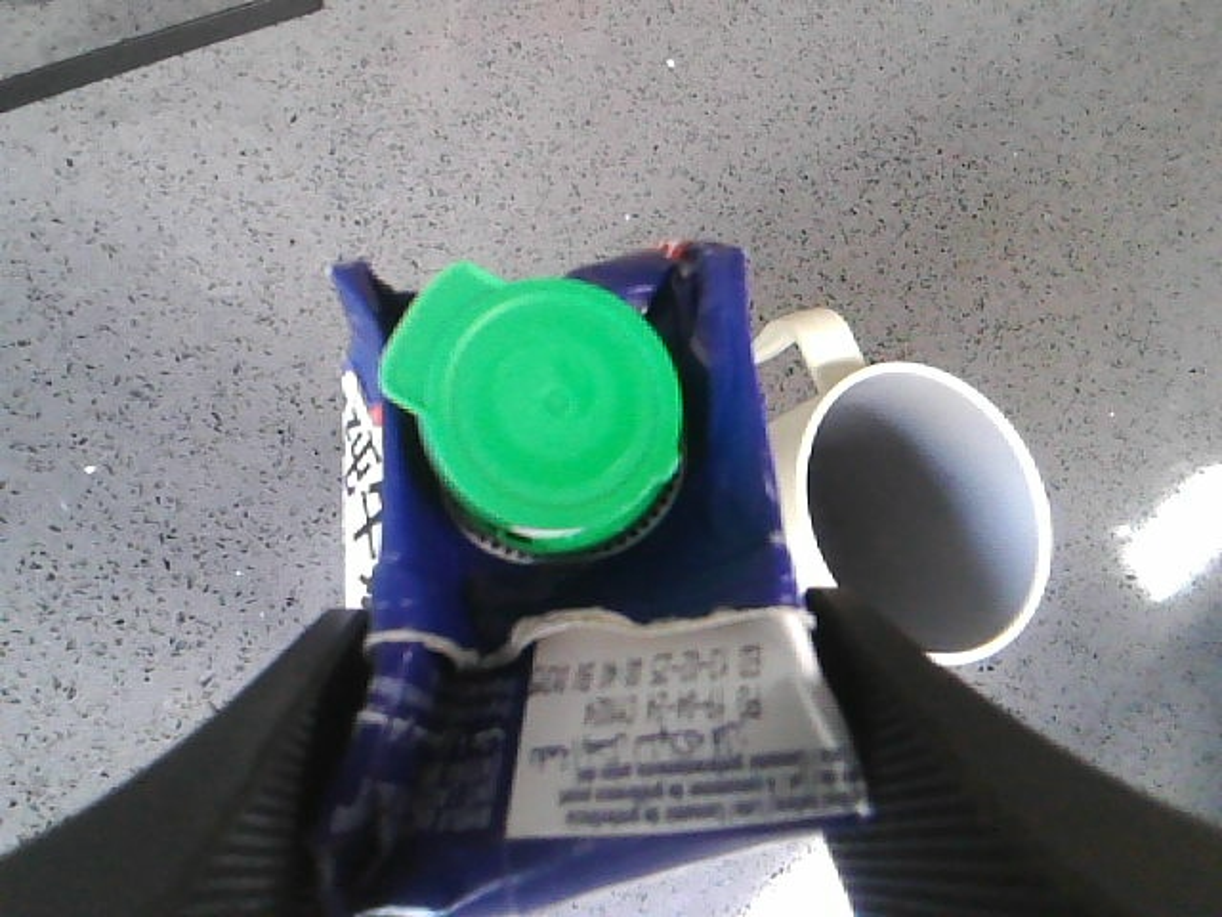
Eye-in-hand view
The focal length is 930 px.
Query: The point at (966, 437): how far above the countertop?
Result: 3.4 inches
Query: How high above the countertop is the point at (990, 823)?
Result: 9.9 inches
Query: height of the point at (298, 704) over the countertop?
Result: 8.7 inches
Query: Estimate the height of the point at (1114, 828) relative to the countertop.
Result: 10.1 inches
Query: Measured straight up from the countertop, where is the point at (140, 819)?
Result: 9.2 inches
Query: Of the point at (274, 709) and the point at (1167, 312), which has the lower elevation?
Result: the point at (1167, 312)
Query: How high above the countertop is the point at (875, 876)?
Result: 8.9 inches
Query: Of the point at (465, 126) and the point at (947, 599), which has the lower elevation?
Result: the point at (465, 126)
